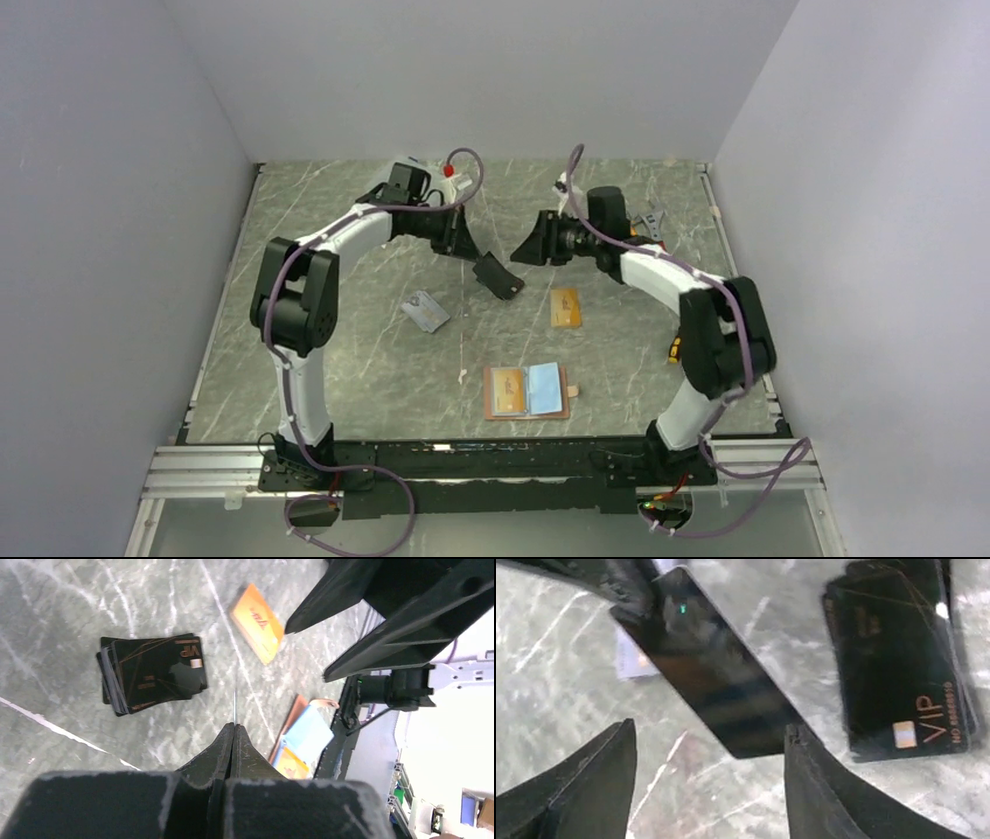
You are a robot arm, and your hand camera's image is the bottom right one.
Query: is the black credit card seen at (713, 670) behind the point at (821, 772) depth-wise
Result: yes
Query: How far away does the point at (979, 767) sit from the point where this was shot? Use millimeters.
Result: 233mm
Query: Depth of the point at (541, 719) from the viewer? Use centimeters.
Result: 45.2cm
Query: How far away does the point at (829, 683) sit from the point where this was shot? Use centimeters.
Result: 28.1cm
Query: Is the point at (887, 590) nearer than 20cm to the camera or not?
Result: no
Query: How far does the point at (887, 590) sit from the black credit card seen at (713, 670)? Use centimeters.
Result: 9.9cm
